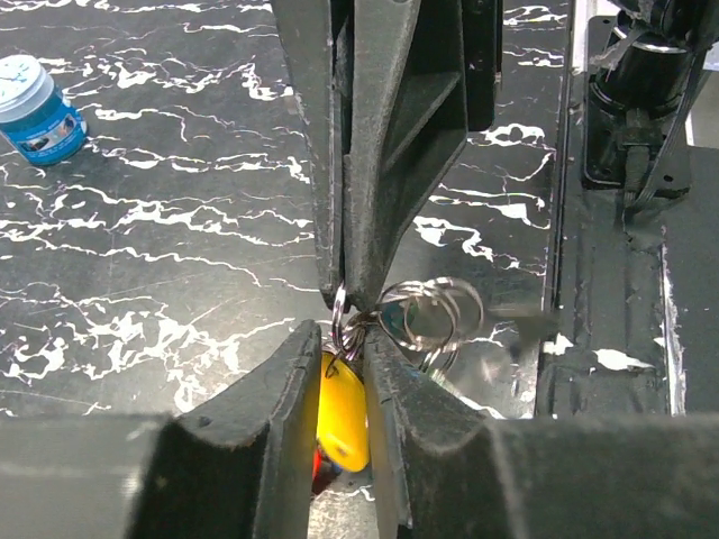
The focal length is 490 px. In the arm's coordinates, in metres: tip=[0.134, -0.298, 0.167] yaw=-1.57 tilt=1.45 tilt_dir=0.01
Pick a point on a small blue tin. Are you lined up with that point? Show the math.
Small blue tin: at (15, 96)
Spot straight below the gripper: (340, 331)
Gap right in the picture ≈ -0.280 m
Gap up in the picture ≈ 0.268 m
Picture right, in the arm's axes = (cos(yaw), sin(yaw)) = (cos(-1.57), sin(-1.57)) = (0.001, -1.000)
Picture up, in the arm's axes = (-sin(yaw), cos(yaw)) = (1.000, 0.001)
Move = gap right × picture right + gap up × picture up = -0.280 × (0.001, -1.000) + 0.268 × (1.000, 0.001) = (0.268, 0.280) m
Goal = tip + move = (0.134, -0.298) + (0.268, 0.280) = (0.402, -0.018) m
Length of the move = √(0.268² + 0.280²) = 0.388 m
Lined up (within 0.02 m)? 0.388 ≥ 0.02, so no
